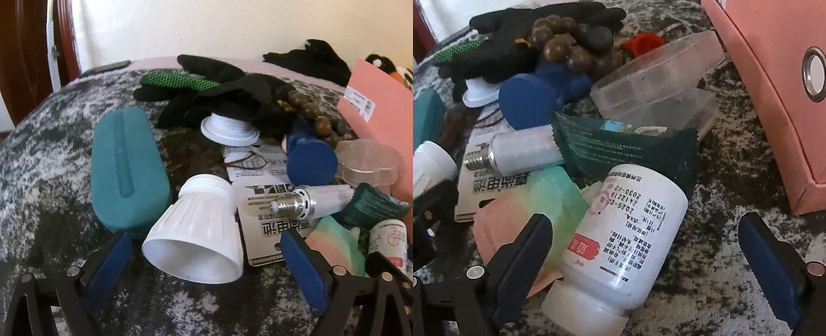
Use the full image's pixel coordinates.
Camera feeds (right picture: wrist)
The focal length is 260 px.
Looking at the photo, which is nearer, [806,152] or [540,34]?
[806,152]

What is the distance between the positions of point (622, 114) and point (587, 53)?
7.1 centimetres

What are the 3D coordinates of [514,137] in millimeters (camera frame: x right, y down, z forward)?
(-73, -20, 171)

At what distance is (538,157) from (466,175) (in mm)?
82

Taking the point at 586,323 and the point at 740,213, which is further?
the point at 740,213

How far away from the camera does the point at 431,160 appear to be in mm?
175

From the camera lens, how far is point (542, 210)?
160 millimetres

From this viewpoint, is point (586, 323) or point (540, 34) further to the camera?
point (540, 34)

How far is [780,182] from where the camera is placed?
0.144 metres

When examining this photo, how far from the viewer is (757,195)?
143 millimetres

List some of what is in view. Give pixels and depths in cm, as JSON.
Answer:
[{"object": "pill bottle", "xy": [625, 241], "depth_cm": 10.6}]

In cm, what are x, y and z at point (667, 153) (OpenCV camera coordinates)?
(2.3, -0.7, 12.6)

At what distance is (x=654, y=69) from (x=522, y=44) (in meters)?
0.139

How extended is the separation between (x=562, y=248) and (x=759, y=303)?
11.1 centimetres

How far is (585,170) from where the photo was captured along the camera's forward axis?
0.167m

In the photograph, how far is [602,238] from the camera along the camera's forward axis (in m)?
0.107

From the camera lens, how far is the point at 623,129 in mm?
132

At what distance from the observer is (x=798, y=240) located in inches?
4.73
